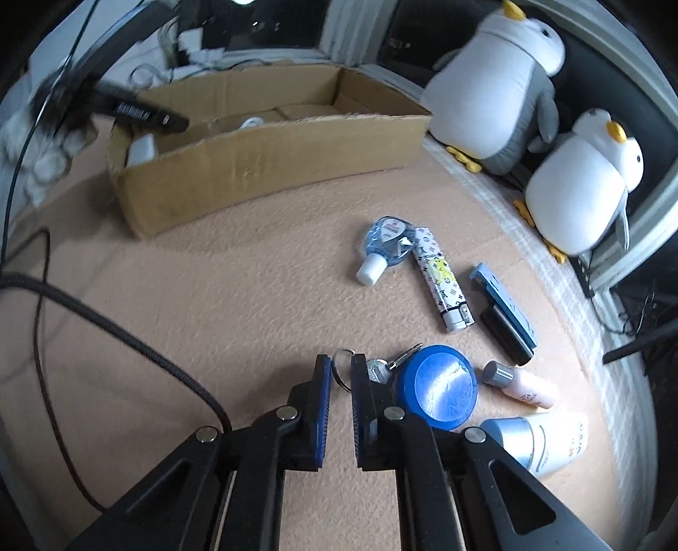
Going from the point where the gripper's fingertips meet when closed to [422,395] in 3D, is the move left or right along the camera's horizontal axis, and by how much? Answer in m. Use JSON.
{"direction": "right", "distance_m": 0.041}

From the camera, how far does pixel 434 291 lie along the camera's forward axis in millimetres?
164

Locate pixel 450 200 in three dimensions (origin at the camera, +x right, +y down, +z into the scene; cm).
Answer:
(11.0, -9.4, 23.3)

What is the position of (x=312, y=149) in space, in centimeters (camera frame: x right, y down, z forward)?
(-1.9, -9.7, 15.6)

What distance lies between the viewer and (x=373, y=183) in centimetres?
21.5

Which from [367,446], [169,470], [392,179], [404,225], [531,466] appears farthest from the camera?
[392,179]

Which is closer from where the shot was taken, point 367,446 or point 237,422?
point 367,446

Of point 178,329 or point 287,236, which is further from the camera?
point 287,236

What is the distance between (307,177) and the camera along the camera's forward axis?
0.182m

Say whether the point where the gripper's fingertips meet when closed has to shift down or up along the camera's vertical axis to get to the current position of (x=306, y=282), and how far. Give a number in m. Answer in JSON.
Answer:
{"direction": "up", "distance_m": 0.044}

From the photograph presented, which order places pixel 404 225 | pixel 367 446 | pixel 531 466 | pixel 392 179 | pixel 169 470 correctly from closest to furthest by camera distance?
pixel 169 470, pixel 367 446, pixel 531 466, pixel 404 225, pixel 392 179

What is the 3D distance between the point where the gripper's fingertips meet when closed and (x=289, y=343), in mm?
31

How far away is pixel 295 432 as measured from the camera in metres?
0.074

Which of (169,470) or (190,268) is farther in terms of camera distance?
(190,268)

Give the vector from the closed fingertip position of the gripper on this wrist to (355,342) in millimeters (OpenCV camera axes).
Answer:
(7, -10, 14)

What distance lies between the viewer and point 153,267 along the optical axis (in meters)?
0.136

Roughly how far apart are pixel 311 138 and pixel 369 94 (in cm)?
16.5

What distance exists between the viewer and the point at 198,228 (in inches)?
6.14

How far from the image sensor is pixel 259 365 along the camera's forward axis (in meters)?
0.127

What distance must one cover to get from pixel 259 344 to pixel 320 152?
5.21 inches

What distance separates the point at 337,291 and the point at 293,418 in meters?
0.091

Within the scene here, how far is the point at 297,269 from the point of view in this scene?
6.22 inches

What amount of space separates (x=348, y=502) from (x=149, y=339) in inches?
5.39

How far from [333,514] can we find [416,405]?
7.2 cm

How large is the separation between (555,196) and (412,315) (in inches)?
9.81

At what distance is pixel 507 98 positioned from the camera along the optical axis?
0.202 meters

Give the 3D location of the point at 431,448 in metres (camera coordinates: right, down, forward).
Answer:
(0.025, 0.043, 0.061)
